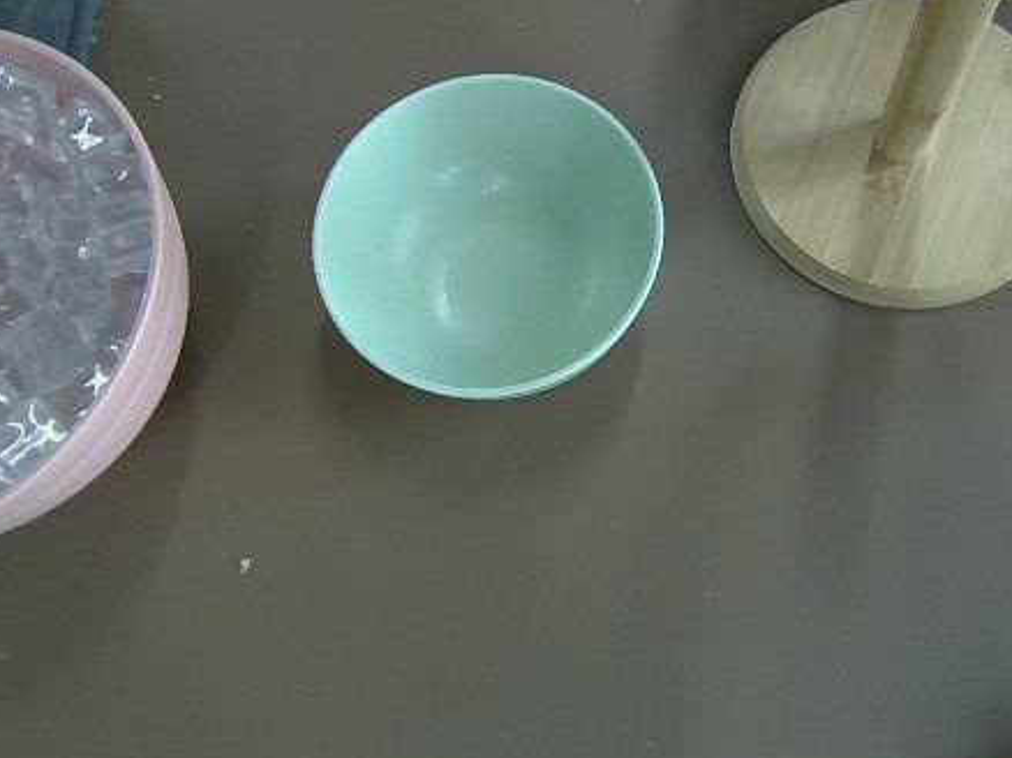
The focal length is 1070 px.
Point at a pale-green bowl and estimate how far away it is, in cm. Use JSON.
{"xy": [490, 213], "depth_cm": 45.8}
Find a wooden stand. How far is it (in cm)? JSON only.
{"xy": [902, 139], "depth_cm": 44.4}
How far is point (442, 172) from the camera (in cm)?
44.8
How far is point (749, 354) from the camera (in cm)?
44.9
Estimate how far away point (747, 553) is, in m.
0.422
